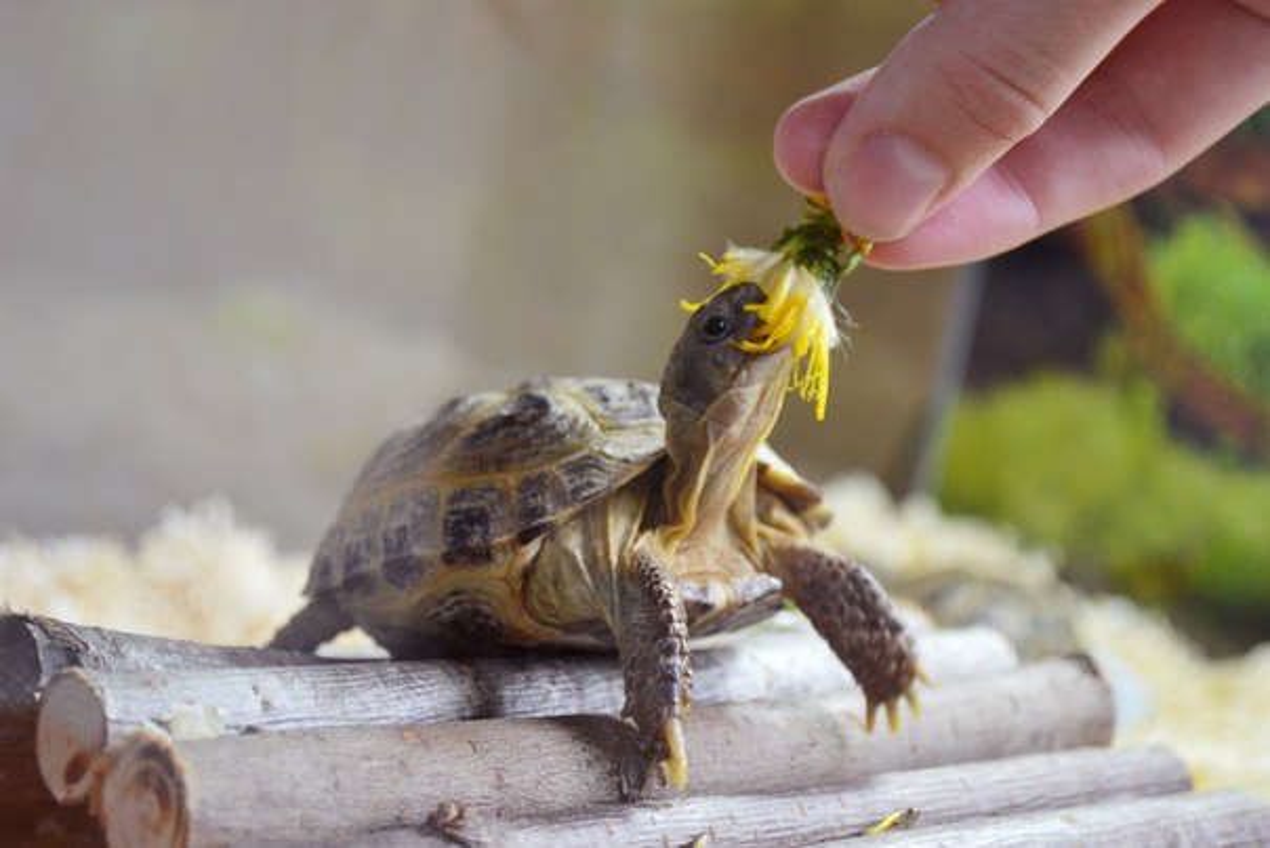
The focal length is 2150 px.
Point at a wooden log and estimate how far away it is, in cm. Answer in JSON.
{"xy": [432, 693], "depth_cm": 35.6}
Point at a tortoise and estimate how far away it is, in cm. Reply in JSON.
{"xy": [606, 529], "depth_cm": 37.3}
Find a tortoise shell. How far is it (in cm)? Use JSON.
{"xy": [488, 480], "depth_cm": 37.2}
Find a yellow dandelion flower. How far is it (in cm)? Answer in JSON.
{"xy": [797, 295], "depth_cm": 34.4}
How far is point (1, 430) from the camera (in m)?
0.491
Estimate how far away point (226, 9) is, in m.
0.489
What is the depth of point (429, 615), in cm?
38.1
